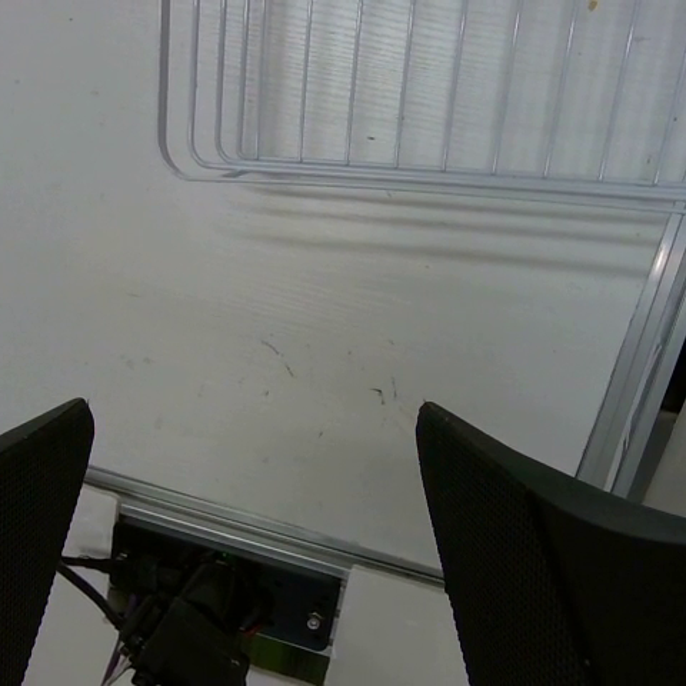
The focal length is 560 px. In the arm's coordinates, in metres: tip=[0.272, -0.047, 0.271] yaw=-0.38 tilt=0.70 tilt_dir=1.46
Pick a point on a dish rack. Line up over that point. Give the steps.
Dish rack: pixel (568, 100)
Spot straight below the gripper: (353, 299)
Gap right in the picture ≈ 0.129 m
Gap up in the picture ≈ 0.128 m
Picture right, in the arm's axes = (cos(yaw), sin(yaw)) = (cos(-0.38), sin(-0.38)) = (0.929, -0.371)
Picture up, in the arm's axes = (-sin(yaw), cos(yaw)) = (0.371, 0.929)
Move = gap right · picture right + gap up · picture up = 0.129 · (0.929, -0.371) + 0.128 · (0.371, 0.929) = (0.167, 0.071) m
Goal = tip + move = (0.272, -0.047) + (0.167, 0.071) = (0.439, 0.024) m
Distance to move = √(0.167² + 0.071²) = 0.181 m
Lined up already (within 0.02 m)? 0.181 ≥ 0.02, so no
